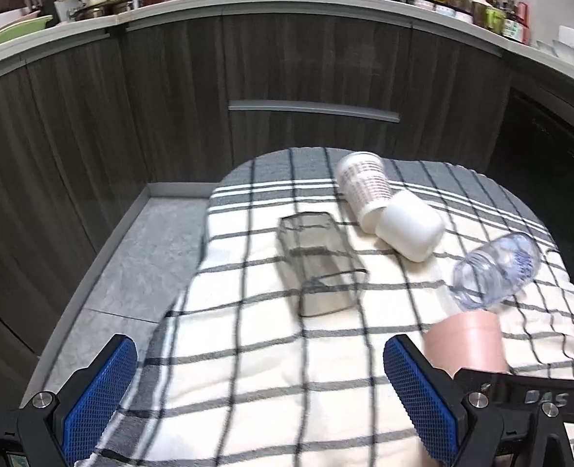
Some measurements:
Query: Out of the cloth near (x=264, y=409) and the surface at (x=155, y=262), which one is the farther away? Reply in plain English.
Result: That would be the surface at (x=155, y=262).
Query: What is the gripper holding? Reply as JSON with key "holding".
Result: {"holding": null}
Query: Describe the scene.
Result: A table covered with a white cloth with dark grid lines holds several cup-like items, some see-through, some white and one pink. Two blue-padded gripper fingers reach in from the bottom of the view. Dark wood-look panels with a pale countertop stand behind the table.
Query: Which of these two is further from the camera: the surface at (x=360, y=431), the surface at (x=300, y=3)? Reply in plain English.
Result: That would be the surface at (x=300, y=3).
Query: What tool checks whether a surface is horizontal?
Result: A spirit level
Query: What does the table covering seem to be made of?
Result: It seems to be made of fabric.
